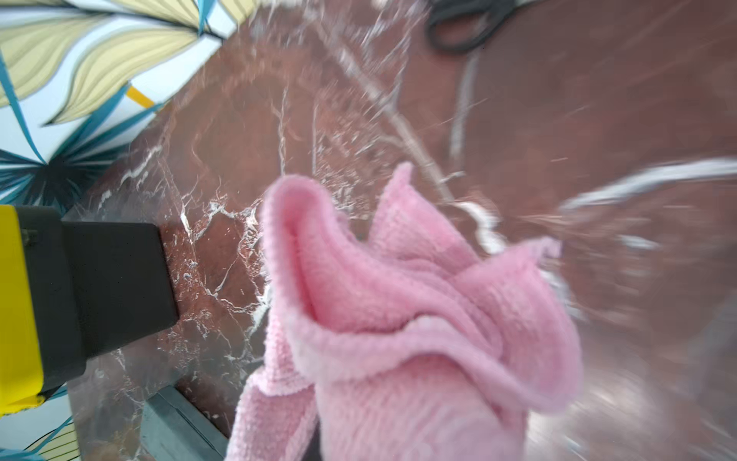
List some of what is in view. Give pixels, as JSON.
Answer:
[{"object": "cloth", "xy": [398, 319]}]

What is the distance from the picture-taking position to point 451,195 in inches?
8.60

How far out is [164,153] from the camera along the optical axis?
0.372m

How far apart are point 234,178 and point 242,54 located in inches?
5.41

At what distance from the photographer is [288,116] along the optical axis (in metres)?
0.284

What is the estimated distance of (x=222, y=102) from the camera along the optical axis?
0.324 m

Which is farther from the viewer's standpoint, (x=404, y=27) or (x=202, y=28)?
(x=202, y=28)

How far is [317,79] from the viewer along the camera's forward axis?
0.268 m

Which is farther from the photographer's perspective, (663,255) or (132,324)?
(132,324)

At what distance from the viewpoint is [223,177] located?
1.067ft

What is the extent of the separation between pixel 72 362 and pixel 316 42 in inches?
15.05

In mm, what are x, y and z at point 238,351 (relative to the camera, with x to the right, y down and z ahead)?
(-153, 144, 320)

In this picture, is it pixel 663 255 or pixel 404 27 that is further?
pixel 404 27

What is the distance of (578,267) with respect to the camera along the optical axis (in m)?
0.185

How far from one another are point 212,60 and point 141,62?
0.088 metres

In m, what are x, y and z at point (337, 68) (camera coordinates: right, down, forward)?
(-0.026, -0.148, 0.259)

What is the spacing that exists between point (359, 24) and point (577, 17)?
17.5 cm

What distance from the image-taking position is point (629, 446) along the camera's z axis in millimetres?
176
